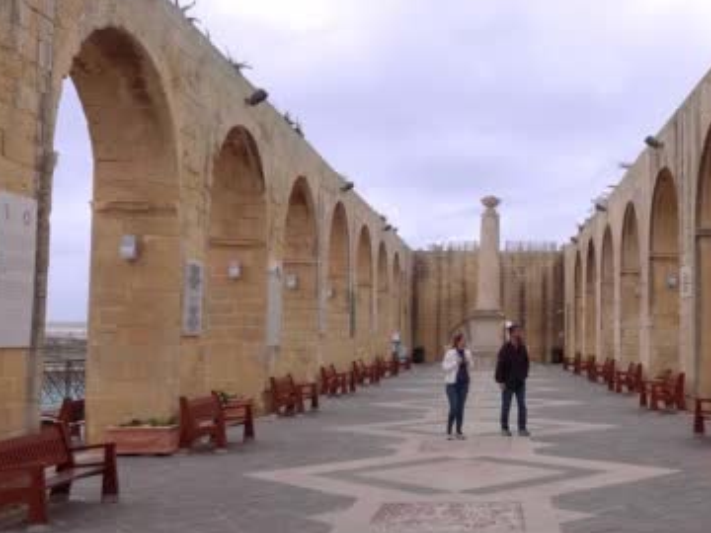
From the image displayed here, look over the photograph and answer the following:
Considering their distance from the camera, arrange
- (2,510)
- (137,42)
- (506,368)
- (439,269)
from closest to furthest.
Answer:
1. (2,510)
2. (137,42)
3. (506,368)
4. (439,269)

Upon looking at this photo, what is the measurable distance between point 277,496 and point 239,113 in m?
7.47

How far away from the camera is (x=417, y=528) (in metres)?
6.21

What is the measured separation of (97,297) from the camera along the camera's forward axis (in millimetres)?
10950

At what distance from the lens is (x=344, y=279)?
960 inches

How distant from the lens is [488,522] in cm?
635

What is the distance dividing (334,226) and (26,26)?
53.5 ft

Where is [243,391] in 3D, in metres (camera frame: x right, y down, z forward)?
(-1.78, 2.02, 14.66)

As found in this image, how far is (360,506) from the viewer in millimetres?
7081

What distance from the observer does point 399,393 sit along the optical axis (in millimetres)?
20953

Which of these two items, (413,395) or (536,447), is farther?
(413,395)

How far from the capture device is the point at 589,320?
30.8 m

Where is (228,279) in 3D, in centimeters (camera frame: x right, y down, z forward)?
(-201, 21, 1462)

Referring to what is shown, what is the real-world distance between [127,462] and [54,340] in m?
15.2

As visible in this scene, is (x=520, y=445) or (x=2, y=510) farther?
(x=520, y=445)

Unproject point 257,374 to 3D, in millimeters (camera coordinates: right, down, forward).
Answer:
(-1558, 1733, 14649)

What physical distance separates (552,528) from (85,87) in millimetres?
7210

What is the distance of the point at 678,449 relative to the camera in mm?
10244

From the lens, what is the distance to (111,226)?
10964mm

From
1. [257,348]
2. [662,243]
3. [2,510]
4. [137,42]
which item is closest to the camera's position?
[2,510]

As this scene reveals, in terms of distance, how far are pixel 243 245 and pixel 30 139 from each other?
732 cm

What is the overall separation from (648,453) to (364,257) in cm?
1938

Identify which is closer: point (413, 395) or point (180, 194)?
point (180, 194)
